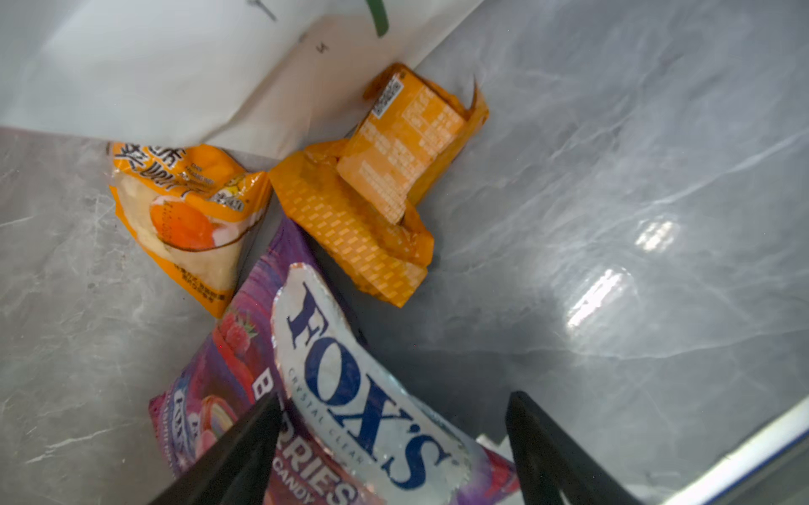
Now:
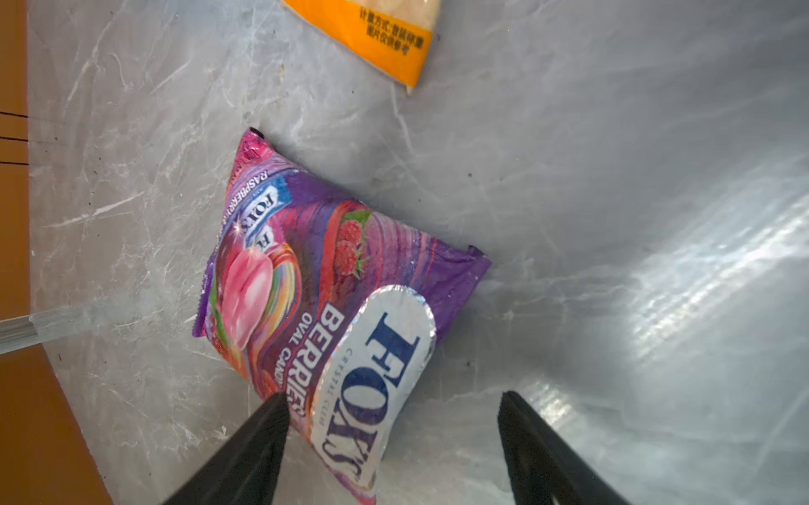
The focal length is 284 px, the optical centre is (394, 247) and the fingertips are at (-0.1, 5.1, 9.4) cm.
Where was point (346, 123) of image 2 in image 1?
[179, 320]
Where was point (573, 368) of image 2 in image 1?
out of view
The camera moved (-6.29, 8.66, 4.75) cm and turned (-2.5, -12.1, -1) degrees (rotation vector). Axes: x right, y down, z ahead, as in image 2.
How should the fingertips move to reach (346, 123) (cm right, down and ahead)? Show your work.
Same point in image 1: (179, 320)
Lens distortion: small
Without the rotation = (179, 320) rotated by (2.5, 12.1, 1) degrees = (262, 296)
Shift in y = 296 - 123 = 173 px
Pixels from centre = 296 - 247 = 49 px
Depth = (focal length * move down - pixels from centre * move ahead) / shift = (284 * 8.66 - 49 * 4.75) / 173 = (2459.44 - 232.75) / 173 = 2226.69 / 173 = 12.9 cm
Right of the camera ≈ -2.2 cm
Down from the camera ≈ -5.3 cm
From the fingertips = (right, down, depth) - fingertips = (-2.2, -5.3, 12.9) - (-0.1, 5.1, 9.4) = (-2.1, -10.4, 3.5) cm
Between the fingers? no
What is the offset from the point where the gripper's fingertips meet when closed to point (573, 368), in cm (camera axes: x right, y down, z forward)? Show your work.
Same point in image 1: out of view, so can't triangulate
Depth ≈ 10.4 cm
Right of the camera ≈ 6.6 cm
Down from the camera ≈ 4.1 cm
From the fingertips = (right, down, depth) - fingertips = (6.6, 4.1, 10.4) - (-0.1, 5.1, 9.4) = (6.7, -1.0, 1.0) cm
Between the fingers? no
